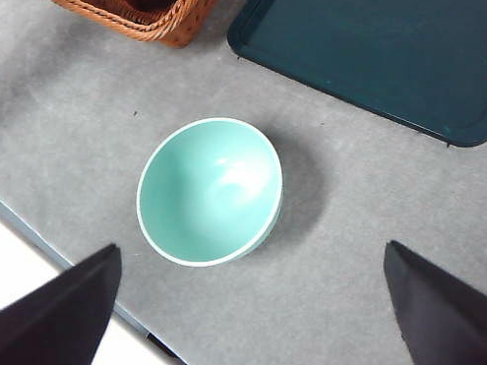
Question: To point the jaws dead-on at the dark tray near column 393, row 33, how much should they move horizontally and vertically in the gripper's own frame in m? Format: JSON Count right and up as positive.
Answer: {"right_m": 0.127, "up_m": 0.024}

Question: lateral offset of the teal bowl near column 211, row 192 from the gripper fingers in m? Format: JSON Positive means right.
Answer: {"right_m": -0.038}

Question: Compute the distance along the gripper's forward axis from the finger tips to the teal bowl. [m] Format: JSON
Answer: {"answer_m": 0.251}

